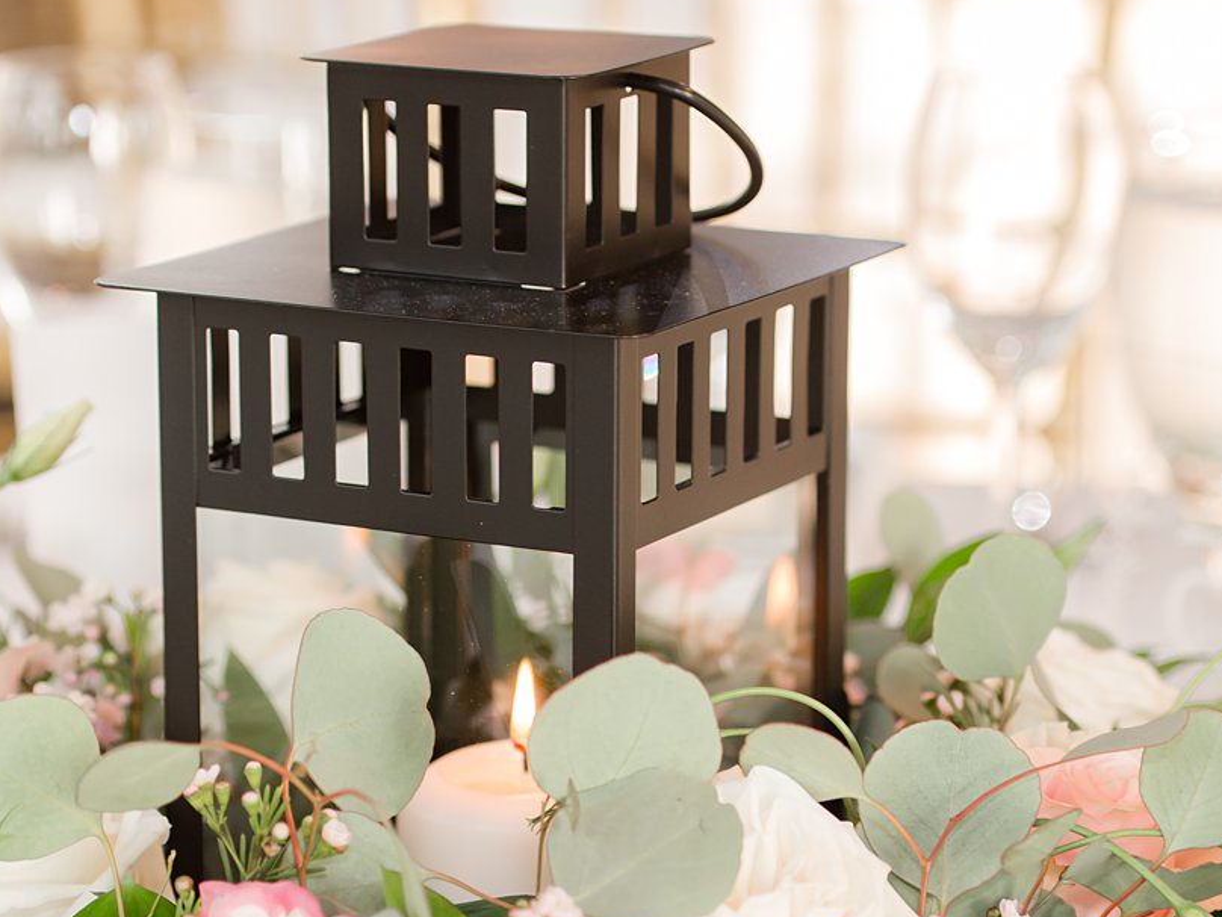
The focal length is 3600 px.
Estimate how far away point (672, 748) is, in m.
0.905
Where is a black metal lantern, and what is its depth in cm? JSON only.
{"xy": [504, 351], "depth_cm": 97.9}
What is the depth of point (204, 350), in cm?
102.4
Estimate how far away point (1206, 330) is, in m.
1.295
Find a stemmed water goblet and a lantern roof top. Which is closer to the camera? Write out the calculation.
Stemmed water goblet: pixel (1017, 230), depth ≈ 143.4 cm
Lantern roof top: pixel (511, 307), depth ≈ 99.5 cm
Depths: 99.5 < 143.4
Answer: lantern roof top
